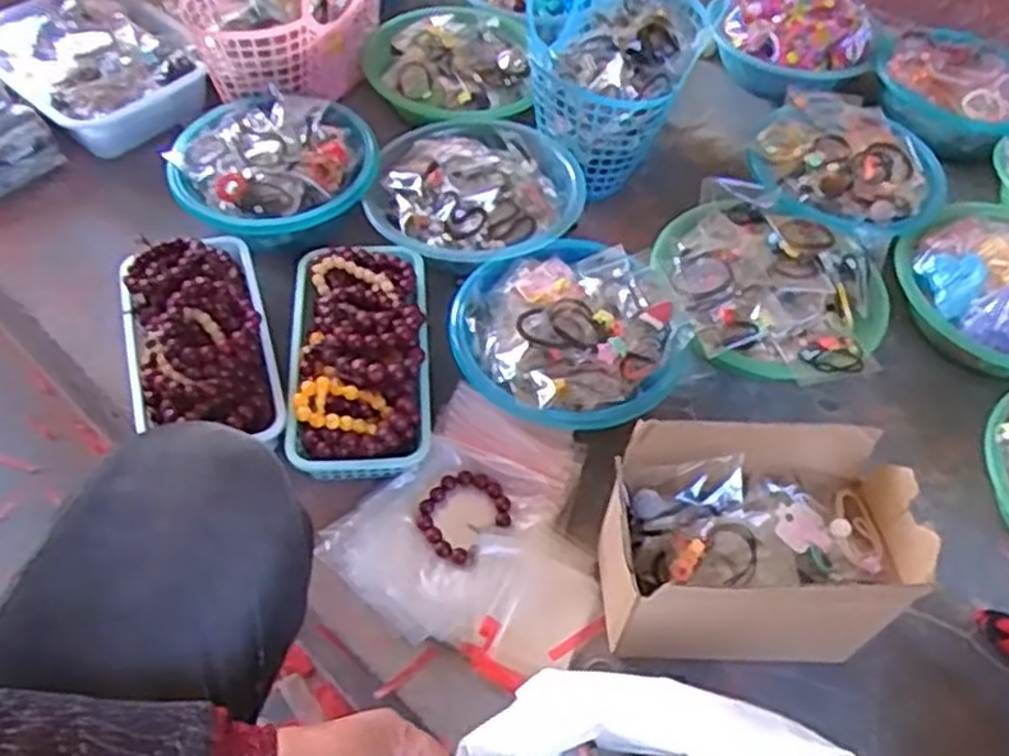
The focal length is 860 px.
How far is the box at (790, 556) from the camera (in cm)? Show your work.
Endpoints: (598, 541), (940, 541)
Actual size ~ 26.7 cm
Apparent size = 940 - 598 = 342 px
Depth = focal length * actual size / apparent size = 860 * 26.7 / 342 = 67.1 cm
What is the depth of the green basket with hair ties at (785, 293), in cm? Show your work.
Endpoints: (652, 266), (877, 266)
Actual size ~ 23.5 cm
Apparent size = 877 - 652 = 225 px
Depth = focal length * actual size / apparent size = 860 * 23.5 / 225 = 89.8 cm
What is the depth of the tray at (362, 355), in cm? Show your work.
Endpoints: (358, 246), (357, 479)
Actual size ~ 22.3 cm
Apparent size = sqrt((358 - 357)**2 + (479 - 246)**2) = 233 px
Depth = focal length * actual size / apparent size = 860 * 22.3 / 233 = 82.3 cm
